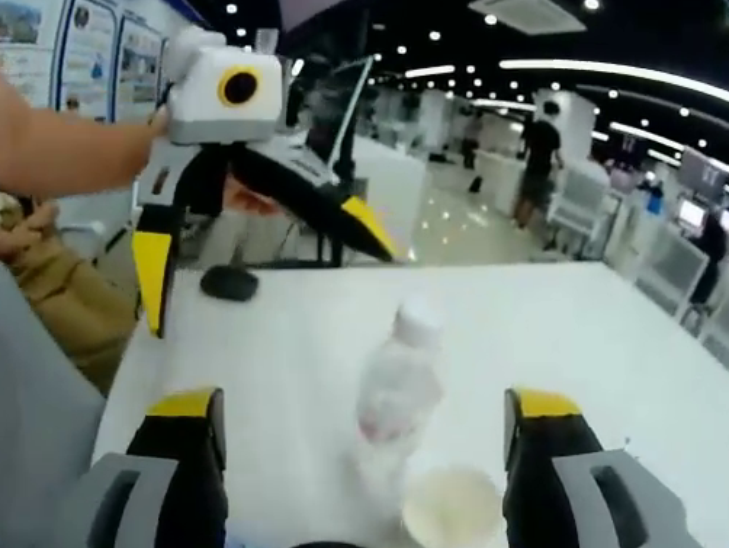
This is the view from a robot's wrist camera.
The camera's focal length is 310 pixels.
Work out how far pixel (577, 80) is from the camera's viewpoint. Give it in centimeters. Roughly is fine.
349 centimeters from the camera.
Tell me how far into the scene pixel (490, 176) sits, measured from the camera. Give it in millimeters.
The depth is 4300 millimeters.
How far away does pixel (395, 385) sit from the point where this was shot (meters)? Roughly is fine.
I'd estimate 0.19 meters.
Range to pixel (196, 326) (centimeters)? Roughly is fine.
37 centimeters, roughly.
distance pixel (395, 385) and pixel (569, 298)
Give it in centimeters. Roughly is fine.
My estimate is 58 centimeters.
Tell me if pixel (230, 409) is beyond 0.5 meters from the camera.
No.
